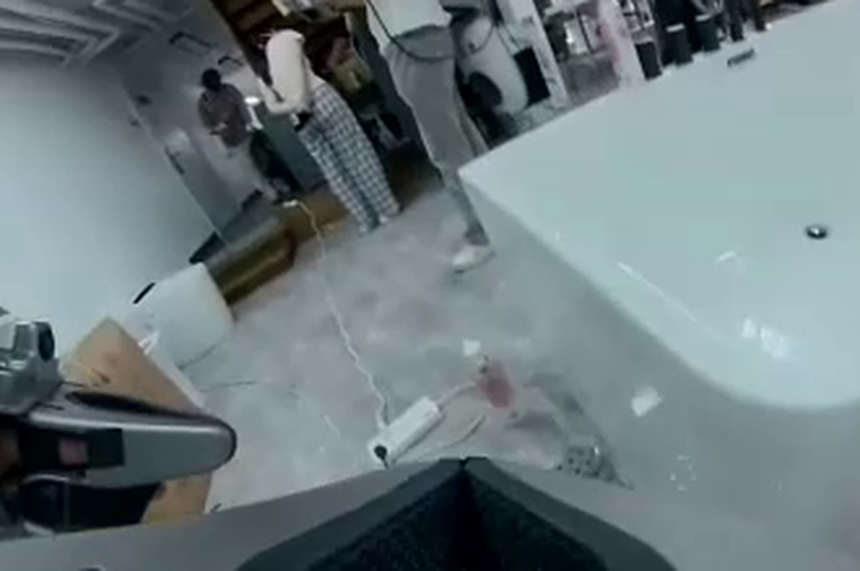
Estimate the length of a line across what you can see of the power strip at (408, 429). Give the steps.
True span ≈ 21.6 cm
Edge pixels: (373, 459), (437, 405)
Span in the image = √((437 - 373)² + (459 - 405)²) = 84 px
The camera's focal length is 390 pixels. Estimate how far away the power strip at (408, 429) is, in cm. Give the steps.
Distance from the camera = focal length · true span / span in the image = 390 · 21.6 / 84 = 100.3 cm
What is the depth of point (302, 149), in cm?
295.4
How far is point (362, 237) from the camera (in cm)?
243.5
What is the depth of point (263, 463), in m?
1.12
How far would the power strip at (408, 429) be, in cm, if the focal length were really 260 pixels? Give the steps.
Distance from the camera = focal length · true span / span in the image = 260 · 21.6 / 84 = 66.9 cm
